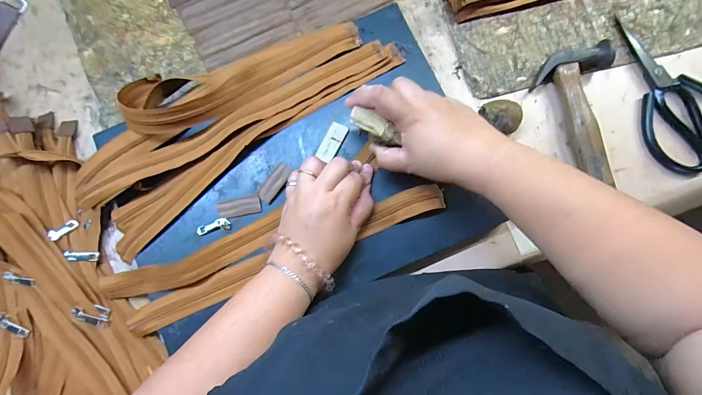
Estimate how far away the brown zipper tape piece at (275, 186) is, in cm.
38.4
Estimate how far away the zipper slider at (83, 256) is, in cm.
39.2
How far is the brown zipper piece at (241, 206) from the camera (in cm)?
38.1
